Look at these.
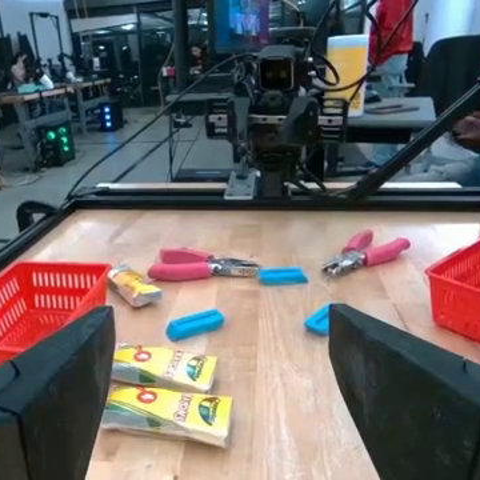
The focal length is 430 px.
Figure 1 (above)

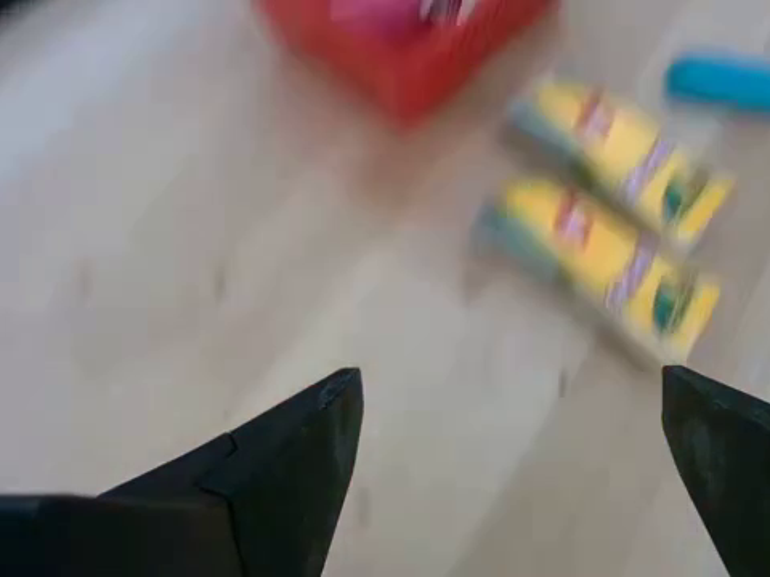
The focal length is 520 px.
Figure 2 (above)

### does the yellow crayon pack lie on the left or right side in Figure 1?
left

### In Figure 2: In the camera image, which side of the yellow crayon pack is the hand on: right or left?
left

